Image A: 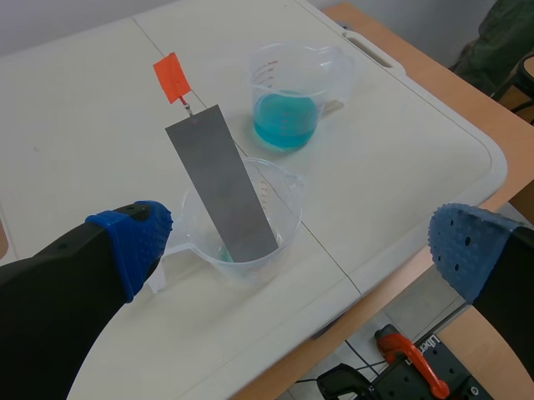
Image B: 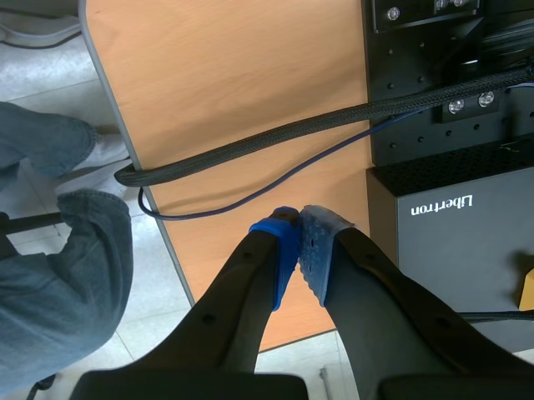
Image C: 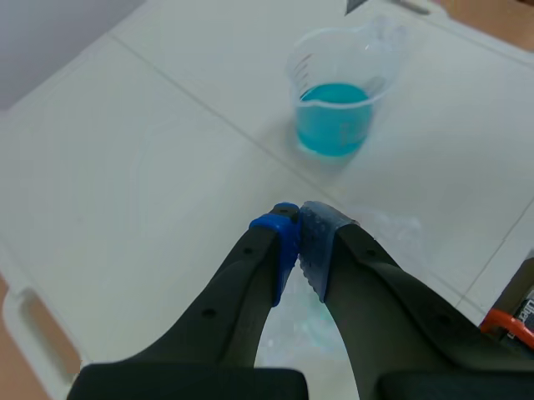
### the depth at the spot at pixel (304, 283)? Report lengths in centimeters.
I'd estimate 29.2 cm.

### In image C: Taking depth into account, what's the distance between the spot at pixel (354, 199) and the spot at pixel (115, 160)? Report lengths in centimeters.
Somewhere around 26.5 cm.

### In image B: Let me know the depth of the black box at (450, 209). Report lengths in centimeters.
Looks like 29.8 cm.

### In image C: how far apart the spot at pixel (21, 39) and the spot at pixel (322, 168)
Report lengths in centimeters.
It comes to 50.2 cm.

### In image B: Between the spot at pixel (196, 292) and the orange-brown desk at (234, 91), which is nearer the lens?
The closer one is the orange-brown desk at (234, 91).

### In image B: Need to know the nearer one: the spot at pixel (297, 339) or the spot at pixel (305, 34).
Closer: the spot at pixel (305, 34)

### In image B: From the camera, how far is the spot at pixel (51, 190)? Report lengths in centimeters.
The spot at pixel (51, 190) sits about 104.3 cm away.

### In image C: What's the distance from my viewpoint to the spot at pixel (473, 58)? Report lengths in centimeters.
Looks like 36.0 cm.

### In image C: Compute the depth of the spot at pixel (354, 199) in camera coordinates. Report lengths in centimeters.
About 31.5 cm from the camera.

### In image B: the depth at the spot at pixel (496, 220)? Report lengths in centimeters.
30.9 cm.

